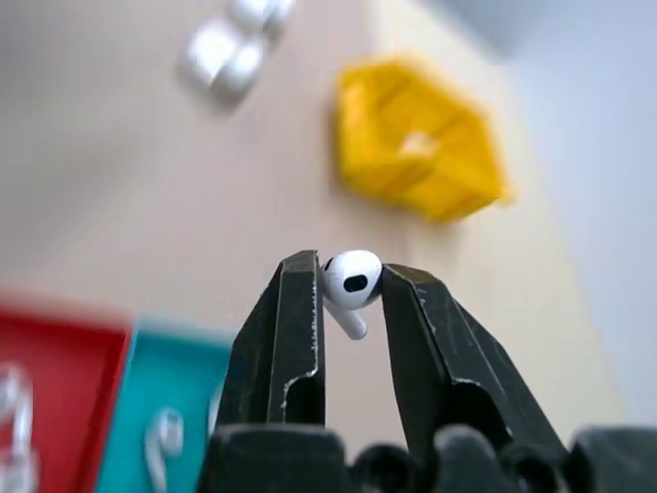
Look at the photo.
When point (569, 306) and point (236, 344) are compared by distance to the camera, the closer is point (236, 344).
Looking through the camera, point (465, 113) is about 423 millimetres away.
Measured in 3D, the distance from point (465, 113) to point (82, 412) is 414 millimetres.
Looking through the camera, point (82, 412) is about 182 millimetres away.
